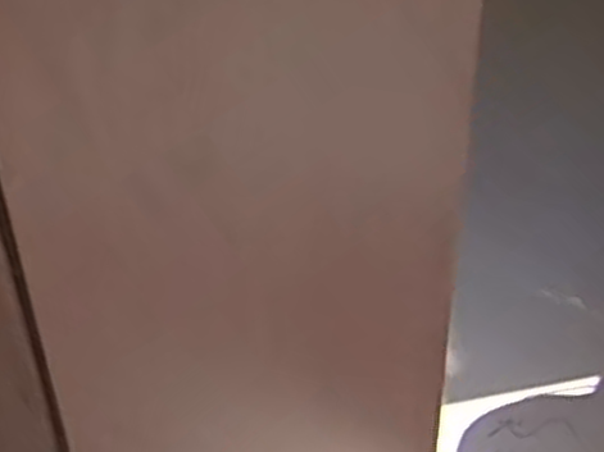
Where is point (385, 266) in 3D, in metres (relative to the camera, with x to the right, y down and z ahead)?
(0.084, 0.041, 0.934)

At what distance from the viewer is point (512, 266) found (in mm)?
2001

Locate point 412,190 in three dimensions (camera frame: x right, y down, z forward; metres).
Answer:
(0.105, -0.034, 0.872)

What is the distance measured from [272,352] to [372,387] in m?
0.12

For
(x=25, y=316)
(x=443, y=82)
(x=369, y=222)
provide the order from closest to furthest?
(x=25, y=316) < (x=443, y=82) < (x=369, y=222)

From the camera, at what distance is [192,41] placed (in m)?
0.42

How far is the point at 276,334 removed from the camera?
0.98 m

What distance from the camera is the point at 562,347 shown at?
202.4 centimetres

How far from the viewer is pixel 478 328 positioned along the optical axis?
203.2 centimetres

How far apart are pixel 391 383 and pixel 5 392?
2.003 ft

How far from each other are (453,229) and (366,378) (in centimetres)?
20.8

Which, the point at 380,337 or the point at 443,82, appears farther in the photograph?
the point at 380,337

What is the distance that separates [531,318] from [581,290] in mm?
125

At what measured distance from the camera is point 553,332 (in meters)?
2.03

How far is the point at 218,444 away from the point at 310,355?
143mm

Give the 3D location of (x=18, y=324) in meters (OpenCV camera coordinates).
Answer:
(-0.120, 0.041, 0.400)

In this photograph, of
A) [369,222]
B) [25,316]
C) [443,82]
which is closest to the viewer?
[25,316]

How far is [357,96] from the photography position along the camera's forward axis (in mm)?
819

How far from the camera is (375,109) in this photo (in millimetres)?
820

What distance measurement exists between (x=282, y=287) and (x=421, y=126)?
24.2cm

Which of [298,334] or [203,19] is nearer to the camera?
[203,19]

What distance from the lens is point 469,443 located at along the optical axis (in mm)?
1790
